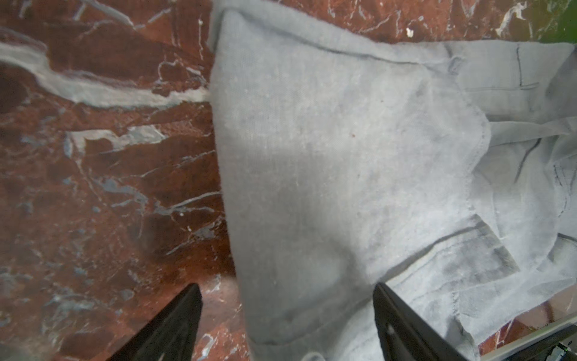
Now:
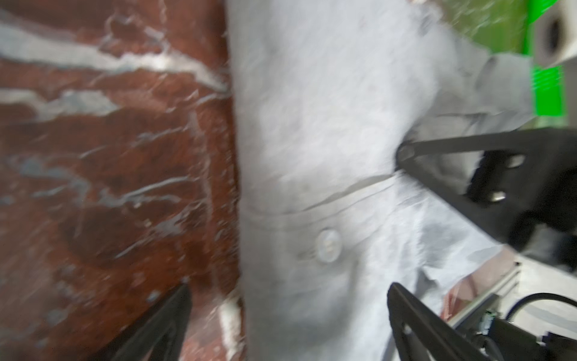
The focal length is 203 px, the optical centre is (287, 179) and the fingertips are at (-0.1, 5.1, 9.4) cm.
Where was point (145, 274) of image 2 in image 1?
[186, 269]
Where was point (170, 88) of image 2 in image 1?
[207, 117]
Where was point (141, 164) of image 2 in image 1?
[184, 181]
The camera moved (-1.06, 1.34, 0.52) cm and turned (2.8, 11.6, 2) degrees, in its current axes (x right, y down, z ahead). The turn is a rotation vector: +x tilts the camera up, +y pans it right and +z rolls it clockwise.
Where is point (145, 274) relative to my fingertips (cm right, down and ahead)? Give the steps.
Same point in image 1: (186, 269)
Lens distortion: small
With the camera's turn undone = (186, 269) rotated by (-2.8, -11.6, -2) degrees = (129, 300)
Shift in y = 300 - 274 = 26 px
Pixels from centre = 300 - 179 = 121 px
Depth = (focal length * move down - pixels from centre * move ahead) / shift = (203 * 1.34 - 121 * 0.52) / 26 = (272.02 - 62.92) / 26 = 209.1 / 26 = 8.0 cm
Right of the camera: about -5.7 cm
Down from the camera: about 3.5 cm
From the fingertips = (right, down, depth) - fingertips = (-5.7, 3.5, 8.0) - (-0.1, 5.1, 9.4) = (-5.6, -1.6, -1.4) cm
Between the fingers? no
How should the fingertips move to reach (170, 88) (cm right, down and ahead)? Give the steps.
Same point in image 1: (207, 117)
Lens distortion: small
With the camera's turn undone = (207, 117) rotated by (-2.8, -11.6, -2) degrees = (154, 125)
Shift in y = 125 - 88 = 37 px
Pixels from centre = 125 - 179 = -54 px
Depth = (focal length * move down - pixels from centre * move ahead) / shift = (203 * 1.34 - (-54) * 0.52) / 37 = (272.02 - (-28.08)) / 37 = 300.1 / 37 = 8.1 cm
Right of the camera: about -4.7 cm
Down from the camera: about -3.4 cm
From the fingertips = (right, down, depth) - fingertips = (-4.7, -3.4, 8.1) - (-0.1, 5.1, 9.4) = (-4.6, -8.5, -1.3) cm
Between the fingers? no
